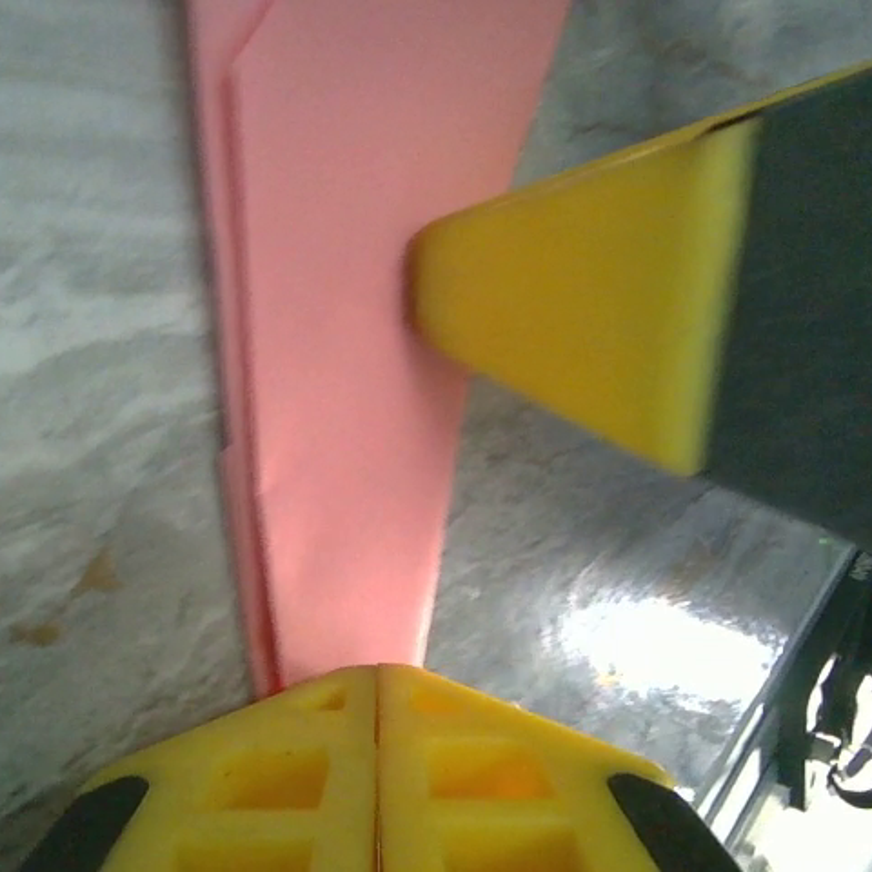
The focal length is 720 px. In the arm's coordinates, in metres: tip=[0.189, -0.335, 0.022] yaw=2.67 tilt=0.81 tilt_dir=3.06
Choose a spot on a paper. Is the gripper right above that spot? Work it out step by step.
Paper: at (355, 327)
Where the gripper would land: (333, 683)
Gap right in the picture ≈ 0.002 m
Gap up in the picture ≈ 0.049 m
Picture right, in the arm's axes = (cos(yaw), sin(yaw)) = (cos(2.67), sin(2.67)) = (-0.891, 0.454)
Picture up, in the arm's axes = (-sin(yaw), cos(yaw)) = (-0.454, -0.891)
Move = gap right × picture right + gap up × picture up = 0.002 × (-0.891, 0.454) + 0.049 × (-0.454, -0.891) = (-0.024, -0.043) m
New position = tip + move = (0.189, -0.335) + (-0.024, -0.043) = (0.165, -0.378) m
Distance to move = √((-0.024)² + (-0.043)²) = 0.049 m
Lined up (within 0.02 m)? 0.049 ≥ 0.02, so no
